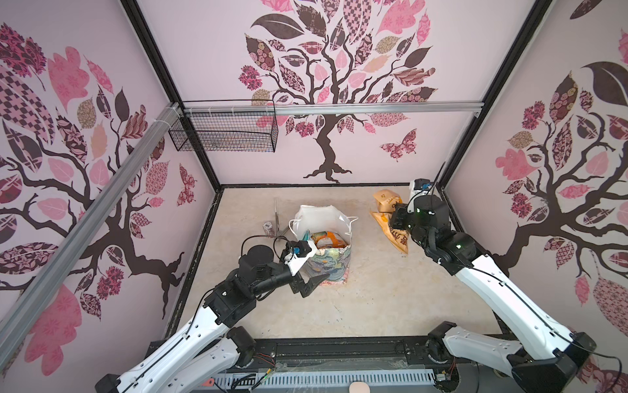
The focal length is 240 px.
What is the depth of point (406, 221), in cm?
62.5
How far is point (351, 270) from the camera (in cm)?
94.4
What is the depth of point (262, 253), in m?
0.520
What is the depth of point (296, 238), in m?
0.754
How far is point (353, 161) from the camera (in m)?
1.191
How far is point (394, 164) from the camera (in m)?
1.192
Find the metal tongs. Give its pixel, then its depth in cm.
(276, 215), 109.5 cm
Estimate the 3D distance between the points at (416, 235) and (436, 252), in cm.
7.6
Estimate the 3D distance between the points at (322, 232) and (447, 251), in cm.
54.4
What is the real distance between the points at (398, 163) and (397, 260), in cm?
49.9
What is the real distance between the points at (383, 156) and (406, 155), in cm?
11.2
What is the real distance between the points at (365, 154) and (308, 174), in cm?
30.5
